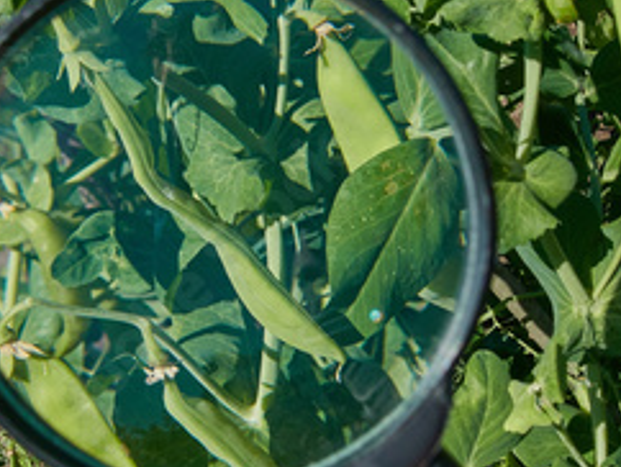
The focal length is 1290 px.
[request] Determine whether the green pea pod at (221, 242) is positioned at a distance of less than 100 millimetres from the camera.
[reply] nope
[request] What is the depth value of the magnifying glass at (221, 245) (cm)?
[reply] I'd estimate 25.1 centimetres.
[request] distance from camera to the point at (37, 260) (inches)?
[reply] About 9.6 inches from the camera.
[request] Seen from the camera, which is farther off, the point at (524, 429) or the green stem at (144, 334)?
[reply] It would be the point at (524, 429).
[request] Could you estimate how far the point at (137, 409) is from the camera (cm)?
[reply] It's 24.4 centimetres away.
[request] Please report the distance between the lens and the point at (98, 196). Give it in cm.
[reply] Somewhere near 25.5 centimetres.
